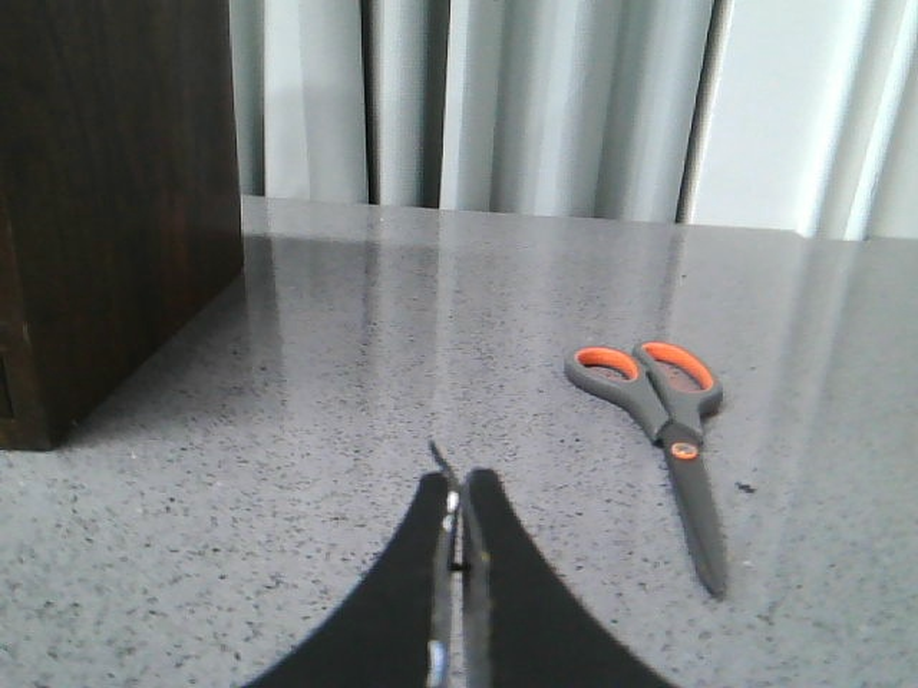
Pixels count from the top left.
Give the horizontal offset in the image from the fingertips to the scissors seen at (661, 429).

3.6 in right

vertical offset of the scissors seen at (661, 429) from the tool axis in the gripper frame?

3.4 in down

